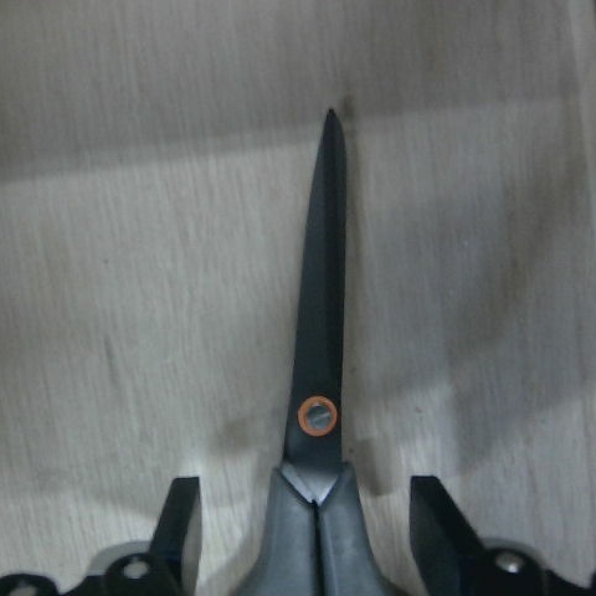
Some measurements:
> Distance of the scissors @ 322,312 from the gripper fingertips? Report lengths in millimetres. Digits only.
59
